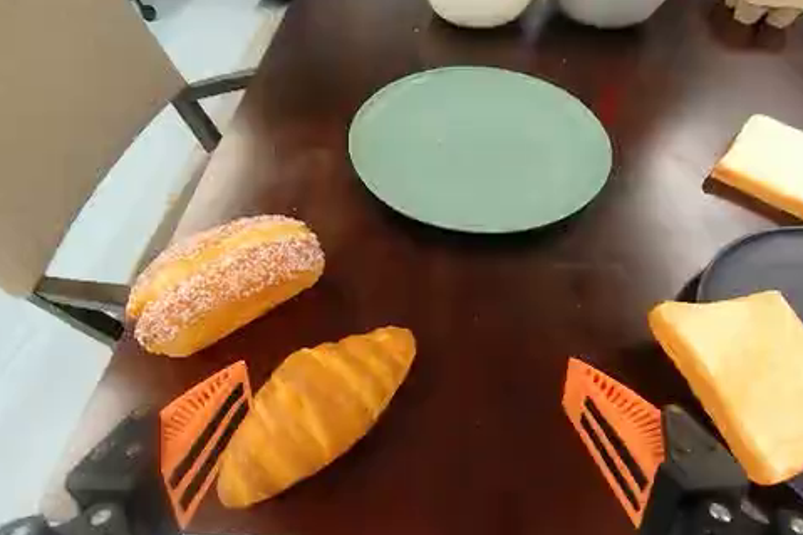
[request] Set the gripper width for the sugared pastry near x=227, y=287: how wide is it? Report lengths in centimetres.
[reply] 6.9 cm
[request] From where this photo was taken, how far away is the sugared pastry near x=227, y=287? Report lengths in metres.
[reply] 0.257 m
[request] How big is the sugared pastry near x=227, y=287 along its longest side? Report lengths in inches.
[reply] 5.1 in
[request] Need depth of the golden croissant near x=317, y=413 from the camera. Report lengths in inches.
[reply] 8.7 in
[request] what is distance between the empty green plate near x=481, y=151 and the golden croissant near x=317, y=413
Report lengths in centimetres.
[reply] 29.4 cm
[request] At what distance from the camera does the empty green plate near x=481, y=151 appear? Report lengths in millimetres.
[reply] 393 mm
